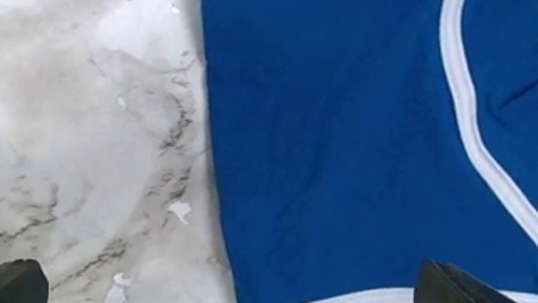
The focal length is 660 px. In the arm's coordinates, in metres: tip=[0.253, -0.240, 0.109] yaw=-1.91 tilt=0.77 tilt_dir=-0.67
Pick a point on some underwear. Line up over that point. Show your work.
Underwear: at (481, 26)
Spot straight below the gripper: (159, 207)
Error right in the picture ≈ 0.126 m
Error up in the picture ≈ 0.068 m
Picture right, in the arm's axes = (cos(yaw), sin(yaw)) = (cos(-1.91), sin(-1.91)) = (-0.333, -0.943)
Picture up, in the arm's axes = (-sin(yaw), cos(yaw)) = (0.943, -0.333)
Move = error right × picture right + error up × picture up = 0.126 × (-0.333, -0.943) + 0.068 × (0.943, -0.333) = (0.022, -0.141) m
Target = tip + move = (0.253, -0.240) + (0.022, -0.141) = (0.275, -0.381) m
Length of the move = √(0.022² + (-0.141)²) = 0.143 m
Lined up to begin with (within 0.02 m)? 0.143 ≥ 0.02, so no
